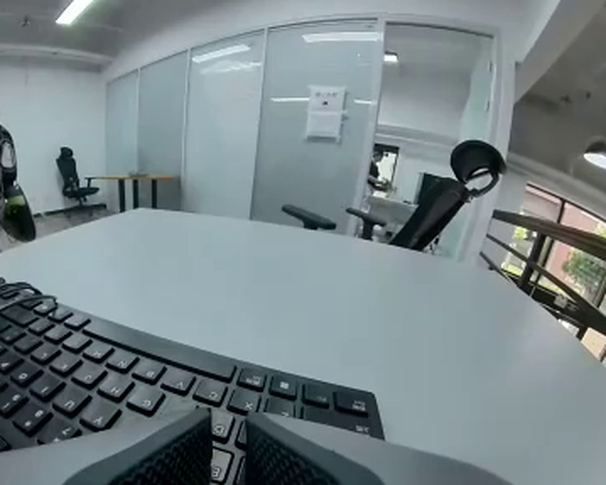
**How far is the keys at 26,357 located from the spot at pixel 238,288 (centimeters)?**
22.0 centimeters

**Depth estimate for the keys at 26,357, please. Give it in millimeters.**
85 millimeters

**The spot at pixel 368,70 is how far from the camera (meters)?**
2.172 meters

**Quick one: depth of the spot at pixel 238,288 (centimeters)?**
28.6 centimeters

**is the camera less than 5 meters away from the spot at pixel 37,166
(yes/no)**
Yes

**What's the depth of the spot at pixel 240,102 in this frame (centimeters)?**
261.5 centimeters

